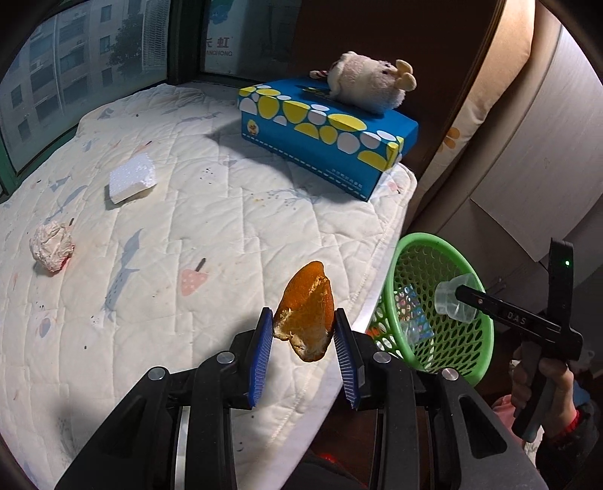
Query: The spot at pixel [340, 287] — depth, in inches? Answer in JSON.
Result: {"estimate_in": 8.1}
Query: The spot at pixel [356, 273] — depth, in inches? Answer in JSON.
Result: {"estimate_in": 8.5}
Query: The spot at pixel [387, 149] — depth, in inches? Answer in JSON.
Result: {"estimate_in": 8.1}
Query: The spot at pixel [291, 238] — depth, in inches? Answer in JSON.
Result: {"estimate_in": 9.0}
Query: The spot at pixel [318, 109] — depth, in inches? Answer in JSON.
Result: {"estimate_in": 9.0}
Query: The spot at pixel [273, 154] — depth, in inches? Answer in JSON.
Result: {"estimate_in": 12.1}
